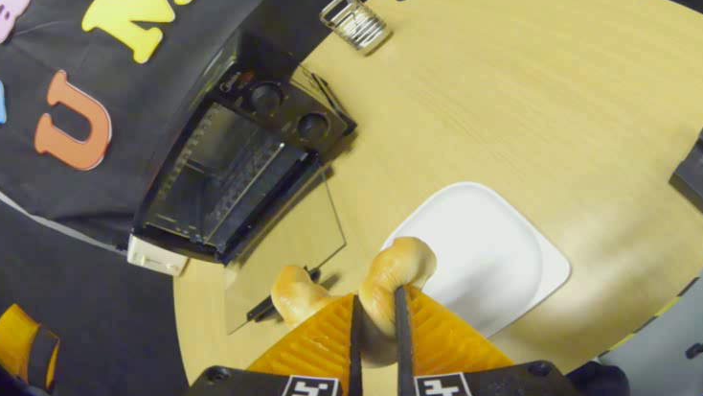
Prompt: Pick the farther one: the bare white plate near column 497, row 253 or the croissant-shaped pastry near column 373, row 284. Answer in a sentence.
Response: My answer is the bare white plate.

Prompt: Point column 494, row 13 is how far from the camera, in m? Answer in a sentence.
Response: I'd estimate 0.300 m.

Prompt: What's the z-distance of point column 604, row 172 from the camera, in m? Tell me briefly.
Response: 0.170 m.

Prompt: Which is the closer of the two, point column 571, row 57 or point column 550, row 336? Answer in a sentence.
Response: It's point column 550, row 336.

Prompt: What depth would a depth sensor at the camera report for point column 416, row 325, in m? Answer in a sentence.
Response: The depth is 0.108 m.

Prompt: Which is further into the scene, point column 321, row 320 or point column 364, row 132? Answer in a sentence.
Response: Point column 364, row 132, it's more distant.

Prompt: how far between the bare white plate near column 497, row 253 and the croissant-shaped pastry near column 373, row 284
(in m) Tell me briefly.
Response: Approximately 0.124 m.

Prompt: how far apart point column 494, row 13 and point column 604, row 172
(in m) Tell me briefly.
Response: Just about 0.283 m.

